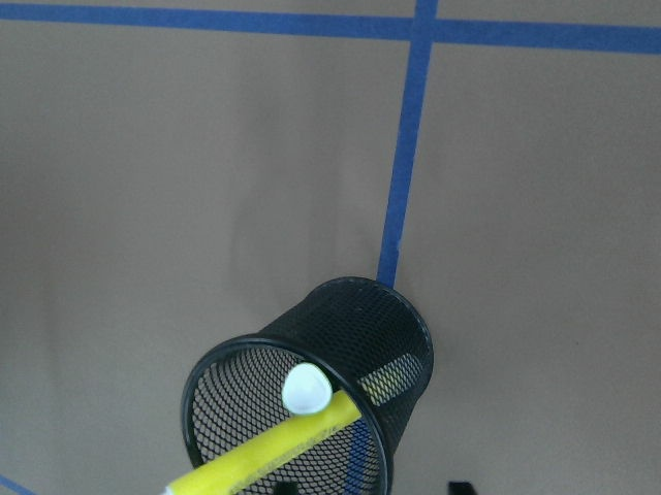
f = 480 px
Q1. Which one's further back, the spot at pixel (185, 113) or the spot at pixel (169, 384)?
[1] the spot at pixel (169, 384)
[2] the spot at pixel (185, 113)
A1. 1

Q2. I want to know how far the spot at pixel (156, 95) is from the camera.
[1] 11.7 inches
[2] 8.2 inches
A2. 1

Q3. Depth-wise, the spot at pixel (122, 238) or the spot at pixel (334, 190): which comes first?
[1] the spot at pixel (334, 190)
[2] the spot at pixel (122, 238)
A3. 1

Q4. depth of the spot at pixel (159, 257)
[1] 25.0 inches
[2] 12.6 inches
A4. 2

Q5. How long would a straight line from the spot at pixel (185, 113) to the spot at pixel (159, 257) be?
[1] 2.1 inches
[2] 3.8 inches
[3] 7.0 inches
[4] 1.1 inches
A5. 2

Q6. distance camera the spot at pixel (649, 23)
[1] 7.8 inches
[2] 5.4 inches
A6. 1

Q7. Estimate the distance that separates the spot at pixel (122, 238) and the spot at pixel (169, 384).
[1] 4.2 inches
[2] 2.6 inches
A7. 1

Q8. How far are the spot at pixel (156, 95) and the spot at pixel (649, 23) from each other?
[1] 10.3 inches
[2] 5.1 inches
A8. 1

